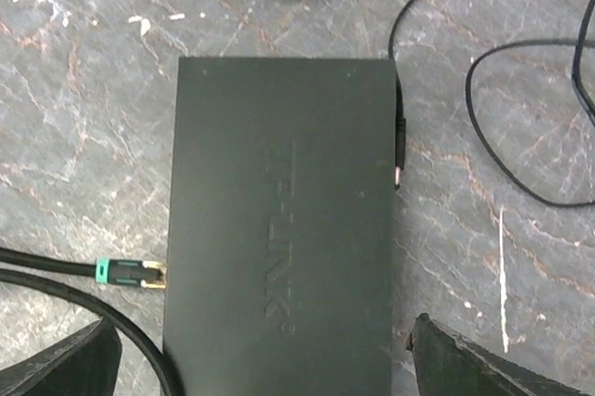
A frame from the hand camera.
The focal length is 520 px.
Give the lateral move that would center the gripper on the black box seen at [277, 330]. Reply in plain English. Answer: Looks like 5 mm right.
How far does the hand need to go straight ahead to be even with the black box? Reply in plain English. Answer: I'd say 41 mm.
